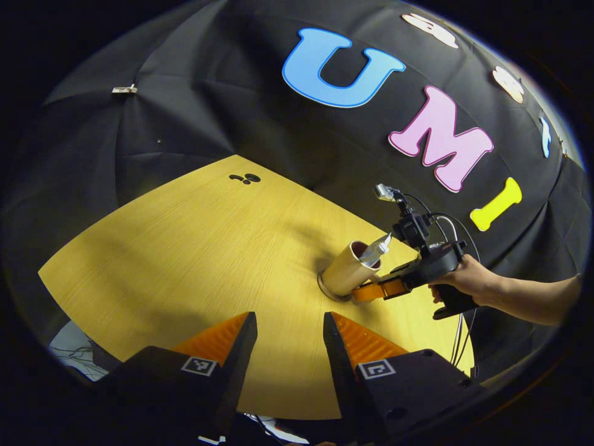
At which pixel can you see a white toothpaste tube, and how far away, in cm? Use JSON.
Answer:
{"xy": [377, 250], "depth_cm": 29.4}

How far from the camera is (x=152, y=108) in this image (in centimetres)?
40.6

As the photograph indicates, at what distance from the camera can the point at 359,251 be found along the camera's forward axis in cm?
36.1

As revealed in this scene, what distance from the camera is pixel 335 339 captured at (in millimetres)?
101

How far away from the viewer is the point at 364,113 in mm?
479

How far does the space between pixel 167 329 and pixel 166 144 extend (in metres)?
0.656

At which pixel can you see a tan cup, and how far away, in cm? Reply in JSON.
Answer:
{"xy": [346, 270], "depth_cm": 33.1}

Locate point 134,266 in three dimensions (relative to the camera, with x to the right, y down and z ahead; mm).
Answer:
(-231, 67, 205)

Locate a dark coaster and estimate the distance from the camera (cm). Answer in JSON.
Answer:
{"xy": [325, 290], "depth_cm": 35.4}

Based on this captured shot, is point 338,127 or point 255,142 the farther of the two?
point 255,142

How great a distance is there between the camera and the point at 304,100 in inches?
19.23

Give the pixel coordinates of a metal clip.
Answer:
[124,89]

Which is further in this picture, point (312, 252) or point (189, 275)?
point (312, 252)

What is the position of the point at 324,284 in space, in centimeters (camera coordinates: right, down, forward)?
(5.3, 13.3, 36.2)

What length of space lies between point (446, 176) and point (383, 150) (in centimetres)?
25.7

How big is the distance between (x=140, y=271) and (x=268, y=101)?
23.71 inches

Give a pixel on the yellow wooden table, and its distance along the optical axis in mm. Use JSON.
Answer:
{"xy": [196, 247], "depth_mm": 297}

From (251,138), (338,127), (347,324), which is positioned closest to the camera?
(347,324)

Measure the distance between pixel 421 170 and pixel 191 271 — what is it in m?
0.705

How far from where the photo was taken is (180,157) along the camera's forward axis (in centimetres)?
58.2

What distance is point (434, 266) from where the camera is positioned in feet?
0.693

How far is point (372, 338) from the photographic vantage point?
0.097 metres
